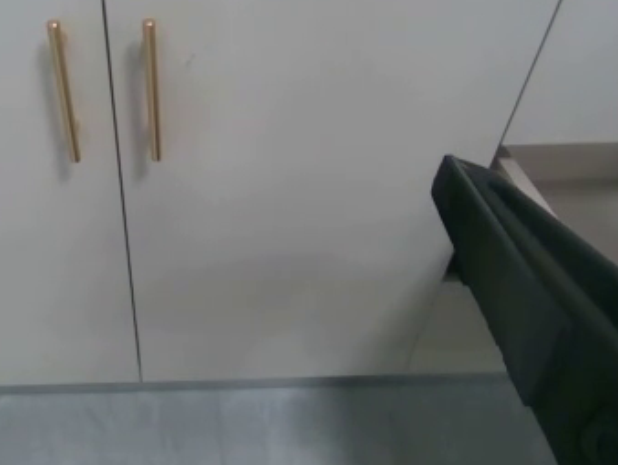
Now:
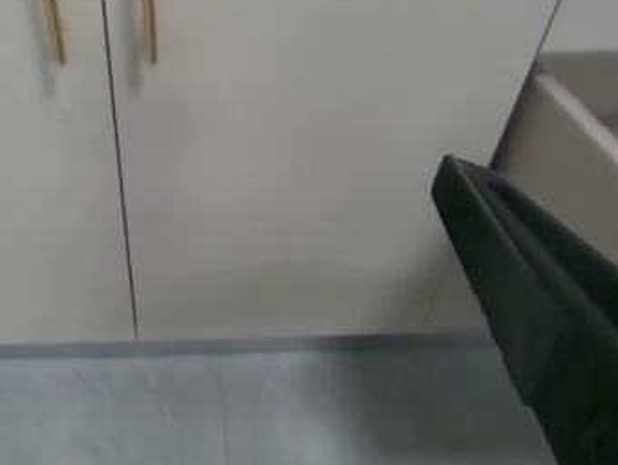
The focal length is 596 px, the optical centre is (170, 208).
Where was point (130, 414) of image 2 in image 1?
[135, 447]
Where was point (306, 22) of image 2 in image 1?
[293, 121]
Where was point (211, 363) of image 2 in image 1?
[209, 397]
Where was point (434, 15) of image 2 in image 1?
[407, 114]
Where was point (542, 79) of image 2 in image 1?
[504, 162]
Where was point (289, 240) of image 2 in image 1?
[281, 296]
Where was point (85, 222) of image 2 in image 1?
[94, 282]
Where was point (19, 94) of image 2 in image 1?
[37, 180]
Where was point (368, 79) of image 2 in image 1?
[350, 165]
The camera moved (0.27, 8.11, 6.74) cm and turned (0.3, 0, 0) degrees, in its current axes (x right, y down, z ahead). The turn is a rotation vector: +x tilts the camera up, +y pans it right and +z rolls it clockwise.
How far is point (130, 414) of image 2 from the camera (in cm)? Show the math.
Same point in image 1: (135, 447)
Lens distortion: small
Corrected for the turn = (135, 447) rotated by (-0.3, 0, 0) degrees = (135, 451)
Shift in y = 451 - 414 = 37 px
Pixels from centre = 451 - 208 = 243 px
Depth = (focal length × move down - pixels from centre × move ahead) / shift = (596 × 8.11 - 243 × 6.74) / 37 = (4833.56 - 1637.82) / 37 = 3195.74 / 37 = 86.4 cm
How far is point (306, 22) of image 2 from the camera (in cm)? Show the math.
Same point in image 1: (293, 121)
Lens distortion: small
Corrected for the turn = (293, 121) rotated by (-0.3, 0, 0) degrees = (293, 124)
Shift in y = 124 - 22 = 102 px
Pixels from centre = 124 - 208 = -84 px
Depth = (focal length × move down - pixels from centre × move ahead) / shift = (596 × 8.11 - (-84) × 6.74) / 102 = (4833.56 - (-566.16)) / 102 = 5399.72 / 102 = 52.9 cm
